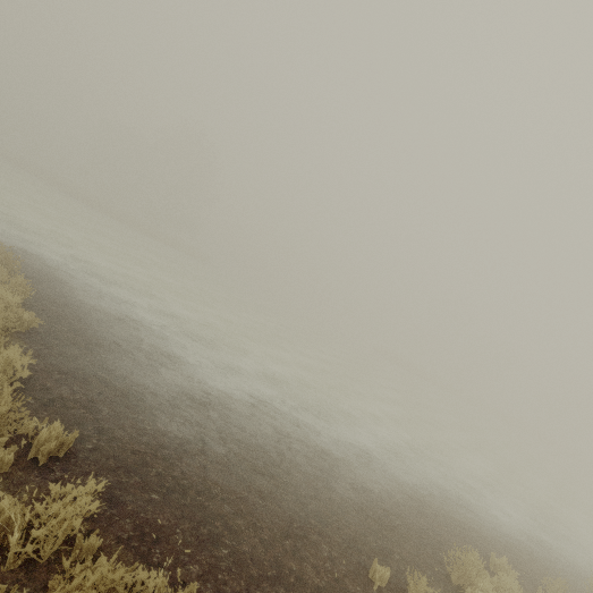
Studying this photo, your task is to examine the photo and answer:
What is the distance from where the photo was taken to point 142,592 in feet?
11.1

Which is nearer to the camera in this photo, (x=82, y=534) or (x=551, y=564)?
(x=82, y=534)

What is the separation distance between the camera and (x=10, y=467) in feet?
14.3

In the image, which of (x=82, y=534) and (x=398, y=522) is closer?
(x=82, y=534)

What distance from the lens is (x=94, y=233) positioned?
27.7m

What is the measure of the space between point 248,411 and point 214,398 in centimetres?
97

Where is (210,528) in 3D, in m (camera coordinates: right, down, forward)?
(-1.18, 3.22, 4.88)

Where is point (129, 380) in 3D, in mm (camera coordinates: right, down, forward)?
(-3596, 1856, 7961)

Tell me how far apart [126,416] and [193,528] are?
2633 mm

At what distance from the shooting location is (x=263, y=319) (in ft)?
96.5

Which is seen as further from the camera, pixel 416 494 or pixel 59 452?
pixel 416 494

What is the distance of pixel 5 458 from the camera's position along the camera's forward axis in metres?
4.22

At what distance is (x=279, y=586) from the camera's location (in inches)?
176

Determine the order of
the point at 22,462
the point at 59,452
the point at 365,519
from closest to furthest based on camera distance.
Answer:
the point at 22,462, the point at 59,452, the point at 365,519

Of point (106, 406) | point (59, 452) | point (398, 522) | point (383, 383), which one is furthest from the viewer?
point (383, 383)

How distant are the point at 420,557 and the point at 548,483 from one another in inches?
877

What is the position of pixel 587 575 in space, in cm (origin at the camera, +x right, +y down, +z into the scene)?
(864, 828, 988)
